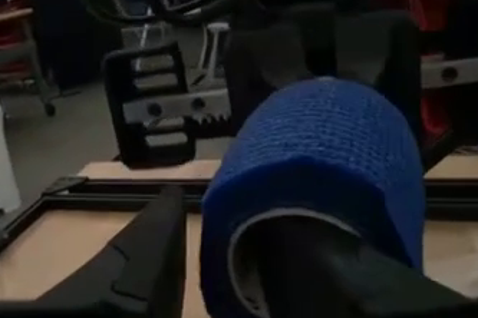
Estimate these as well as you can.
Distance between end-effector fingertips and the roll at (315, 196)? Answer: About 2.9 cm
